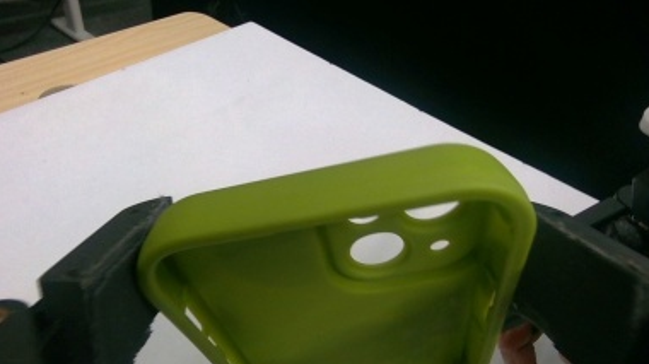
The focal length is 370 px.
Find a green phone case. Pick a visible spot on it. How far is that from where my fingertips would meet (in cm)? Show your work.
Where the fingertips would meet: pixel (335, 216), depth ~ 11.4 cm
Green phone case: pixel (335, 289), depth ~ 8.8 cm
Ahead = object depth - fingertip depth = 8.8 - 11.4 = -2.6 cm
Right of the fingertips ~ -0.2 cm
Down from the fingertips ~ 1.6 cm
Total distance = sqrt(ahead**2 + right**2 + down**2) = sqrt((-2.6)**2 + (-0.2)**2 + 1.6**2) = 3.1 cm
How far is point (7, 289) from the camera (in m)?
0.20
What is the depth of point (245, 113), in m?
0.35
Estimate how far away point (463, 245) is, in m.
0.09
